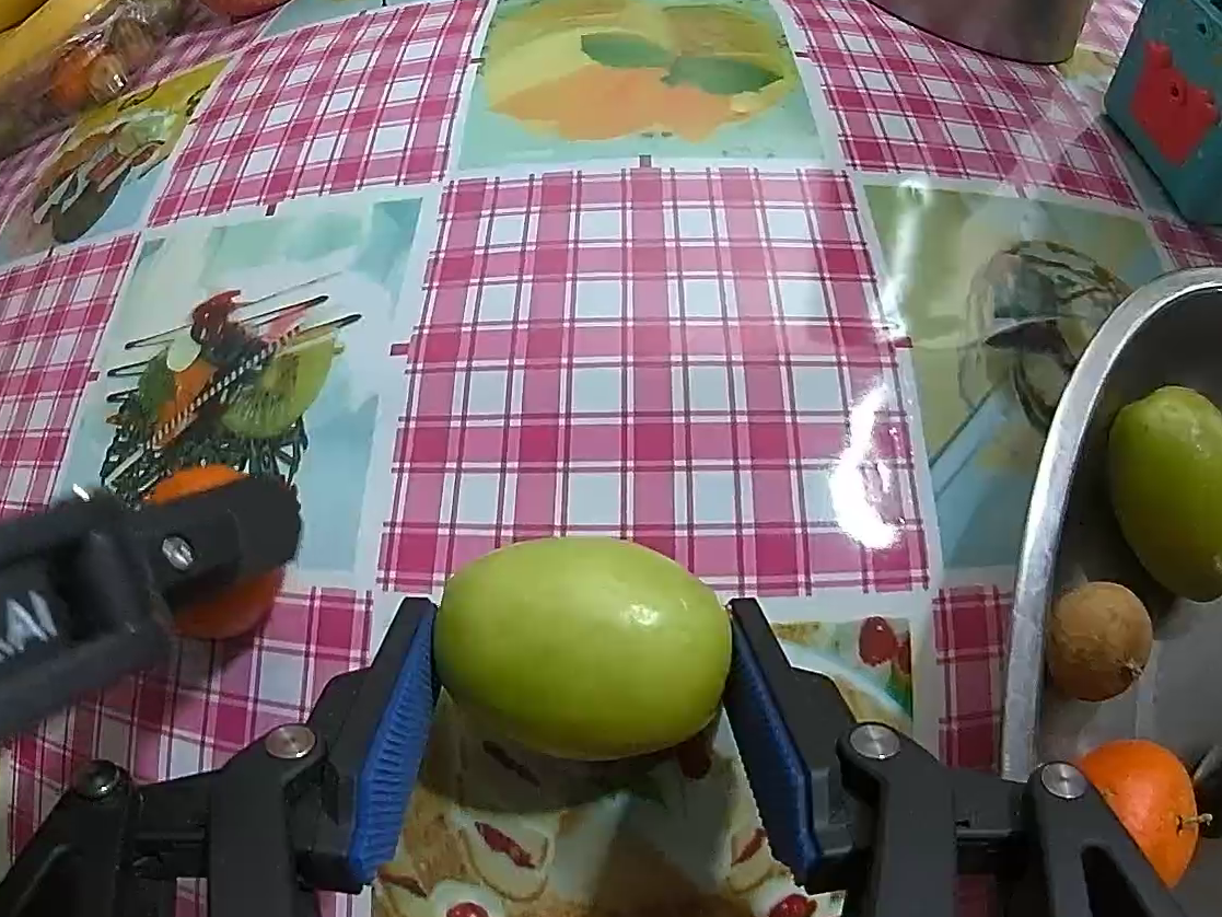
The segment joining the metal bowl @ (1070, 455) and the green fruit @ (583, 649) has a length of 100 mm.
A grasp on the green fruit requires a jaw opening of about 49 mm.
